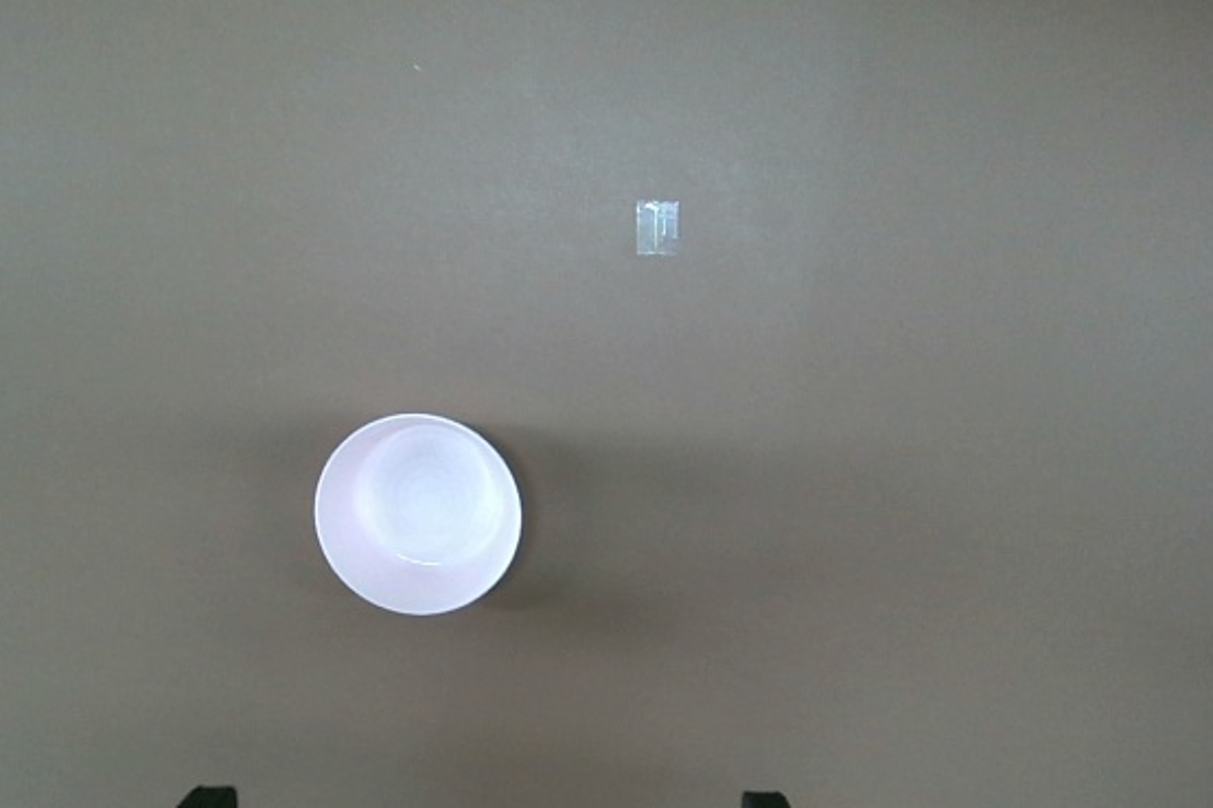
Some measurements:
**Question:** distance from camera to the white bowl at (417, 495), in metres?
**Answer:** about 0.533 metres

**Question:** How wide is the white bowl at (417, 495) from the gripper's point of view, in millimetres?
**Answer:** about 122 millimetres

